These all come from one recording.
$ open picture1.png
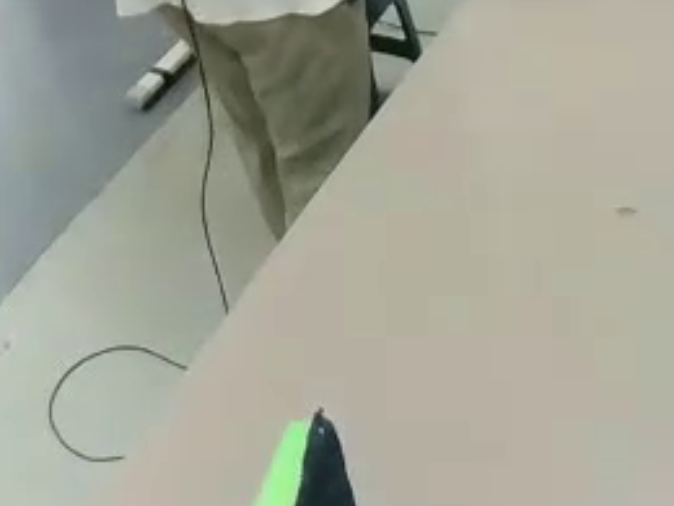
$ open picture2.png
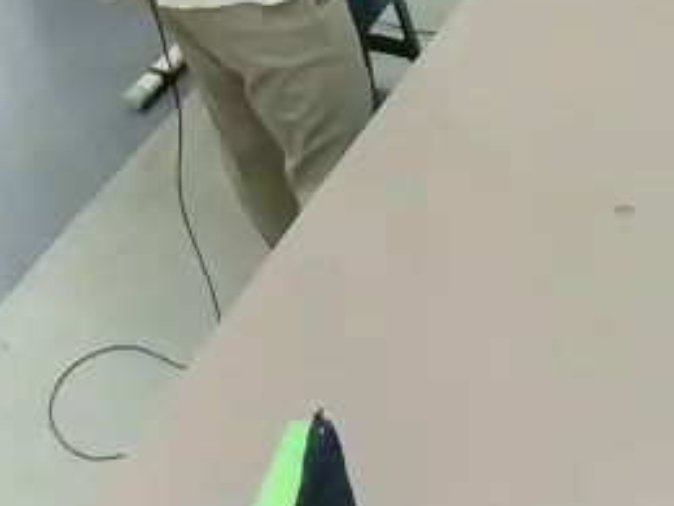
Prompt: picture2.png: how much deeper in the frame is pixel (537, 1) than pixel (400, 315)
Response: 20.1 cm.

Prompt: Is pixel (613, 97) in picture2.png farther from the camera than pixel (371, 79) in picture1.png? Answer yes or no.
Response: No.

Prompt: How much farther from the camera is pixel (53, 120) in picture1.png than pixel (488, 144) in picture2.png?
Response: 150.9 cm.

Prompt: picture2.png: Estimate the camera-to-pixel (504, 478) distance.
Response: 58.9 cm.

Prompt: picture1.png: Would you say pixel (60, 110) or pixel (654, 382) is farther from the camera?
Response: Pixel (60, 110).

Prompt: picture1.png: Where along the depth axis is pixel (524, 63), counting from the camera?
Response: 83.1 cm.

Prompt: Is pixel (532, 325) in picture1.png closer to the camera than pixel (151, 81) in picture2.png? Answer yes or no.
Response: Yes.

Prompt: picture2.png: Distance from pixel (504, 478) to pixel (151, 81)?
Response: 184.3 cm.

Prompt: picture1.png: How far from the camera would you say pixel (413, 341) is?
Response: 66.9 cm.

